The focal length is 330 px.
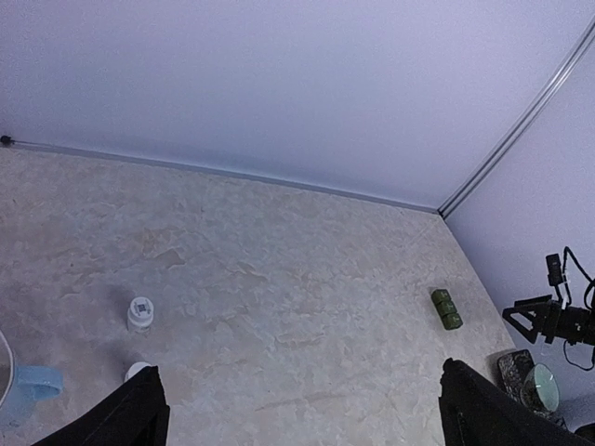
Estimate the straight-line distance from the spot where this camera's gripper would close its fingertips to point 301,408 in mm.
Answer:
322

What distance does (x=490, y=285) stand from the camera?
83.9cm

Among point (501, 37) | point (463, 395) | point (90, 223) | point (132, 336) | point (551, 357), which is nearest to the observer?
point (463, 395)

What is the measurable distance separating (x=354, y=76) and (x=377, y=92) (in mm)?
65

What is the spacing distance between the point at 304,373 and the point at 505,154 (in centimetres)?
84.1

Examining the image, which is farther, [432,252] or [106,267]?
[432,252]

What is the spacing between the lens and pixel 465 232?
93.7 cm

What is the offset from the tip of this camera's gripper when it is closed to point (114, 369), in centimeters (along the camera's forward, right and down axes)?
(19.7, -19.9, 10.6)

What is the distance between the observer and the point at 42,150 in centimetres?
42.2

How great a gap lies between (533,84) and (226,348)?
0.929 metres

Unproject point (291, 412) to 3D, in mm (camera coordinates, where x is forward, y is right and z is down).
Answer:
(354, -9, 228)

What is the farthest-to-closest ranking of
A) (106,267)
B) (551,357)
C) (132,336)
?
(551,357) > (106,267) > (132,336)

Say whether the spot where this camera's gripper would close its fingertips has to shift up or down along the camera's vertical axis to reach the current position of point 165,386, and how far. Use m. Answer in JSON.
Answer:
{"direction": "down", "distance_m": 0.127}

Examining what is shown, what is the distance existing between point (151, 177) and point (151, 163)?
5.9 centimetres

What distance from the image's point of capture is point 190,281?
416 mm

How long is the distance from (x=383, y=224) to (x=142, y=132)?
1.768 ft

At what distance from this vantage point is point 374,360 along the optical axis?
0.464 metres

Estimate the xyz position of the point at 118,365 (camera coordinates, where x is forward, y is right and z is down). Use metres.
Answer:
(0.297, -0.195, 0.154)

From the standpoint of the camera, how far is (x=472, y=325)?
0.641 metres

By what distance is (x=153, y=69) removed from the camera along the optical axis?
1.368ft

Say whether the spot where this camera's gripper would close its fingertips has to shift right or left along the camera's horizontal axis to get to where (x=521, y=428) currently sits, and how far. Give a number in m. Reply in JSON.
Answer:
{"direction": "right", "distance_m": 0.049}

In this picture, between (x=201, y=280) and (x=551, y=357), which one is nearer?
(x=201, y=280)

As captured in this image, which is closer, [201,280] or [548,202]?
[201,280]

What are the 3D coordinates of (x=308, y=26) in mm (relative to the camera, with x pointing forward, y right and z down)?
(440, 15, -301)

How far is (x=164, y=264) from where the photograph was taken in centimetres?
41.3

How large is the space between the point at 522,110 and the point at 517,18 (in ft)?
1.012

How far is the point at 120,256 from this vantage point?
0.386m
